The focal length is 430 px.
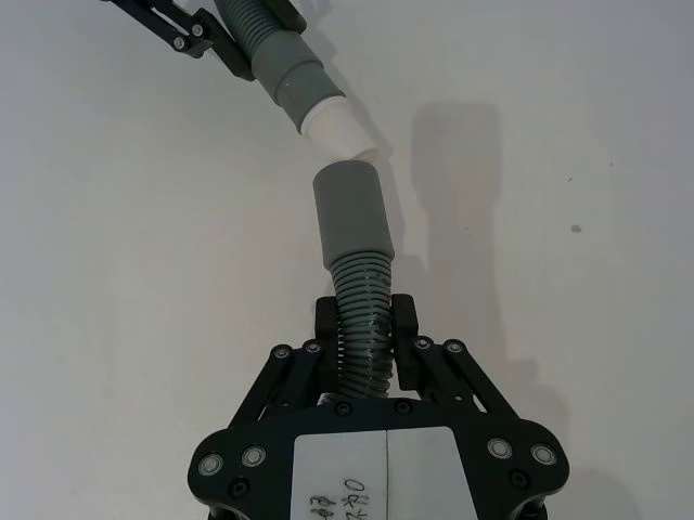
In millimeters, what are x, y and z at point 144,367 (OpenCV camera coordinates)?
(-101, 54, 209)

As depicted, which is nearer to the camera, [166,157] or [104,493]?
[104,493]

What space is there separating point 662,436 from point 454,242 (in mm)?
131

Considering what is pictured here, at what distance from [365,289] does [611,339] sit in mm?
131

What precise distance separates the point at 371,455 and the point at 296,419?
0.023 meters

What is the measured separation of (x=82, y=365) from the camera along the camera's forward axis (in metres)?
0.209

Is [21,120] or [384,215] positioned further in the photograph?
[21,120]

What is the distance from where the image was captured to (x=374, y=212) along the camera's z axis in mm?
173

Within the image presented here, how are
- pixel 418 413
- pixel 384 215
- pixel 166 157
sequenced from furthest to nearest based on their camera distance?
pixel 166 157 → pixel 384 215 → pixel 418 413

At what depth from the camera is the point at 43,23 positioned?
0.832 ft

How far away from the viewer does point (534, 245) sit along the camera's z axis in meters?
0.217

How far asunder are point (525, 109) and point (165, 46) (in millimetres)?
210

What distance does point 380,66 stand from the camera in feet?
0.787

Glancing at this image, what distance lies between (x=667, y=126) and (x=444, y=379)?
0.200 meters

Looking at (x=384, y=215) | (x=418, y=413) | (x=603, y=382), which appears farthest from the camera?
(x=603, y=382)

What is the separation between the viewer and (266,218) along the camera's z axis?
0.735 ft

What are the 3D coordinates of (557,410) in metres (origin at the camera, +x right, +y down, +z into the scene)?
(0.099, 0.071, 0.200)

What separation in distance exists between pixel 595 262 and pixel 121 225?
24.7cm

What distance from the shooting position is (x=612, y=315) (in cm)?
20.8

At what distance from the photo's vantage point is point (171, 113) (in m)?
0.238

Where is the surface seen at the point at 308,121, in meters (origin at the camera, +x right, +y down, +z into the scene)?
(-0.016, -0.056, 0.172)

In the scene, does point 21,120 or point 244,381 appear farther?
point 21,120

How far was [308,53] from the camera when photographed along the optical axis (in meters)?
0.176
